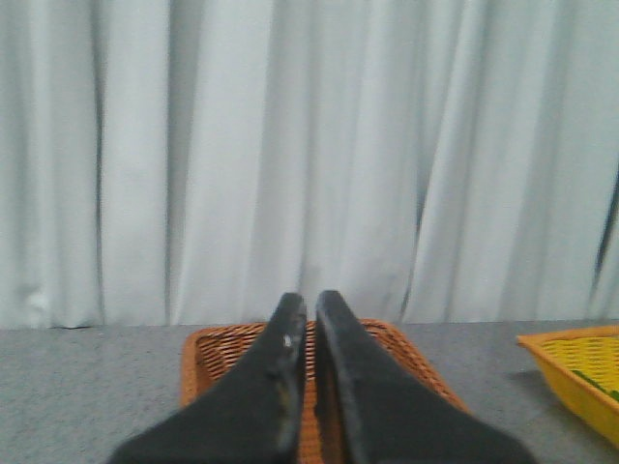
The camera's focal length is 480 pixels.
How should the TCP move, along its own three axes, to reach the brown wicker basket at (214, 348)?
9.8 centimeters to the left, then 24.3 centimeters down, then 33.3 centimeters forward

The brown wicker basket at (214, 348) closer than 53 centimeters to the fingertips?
Yes

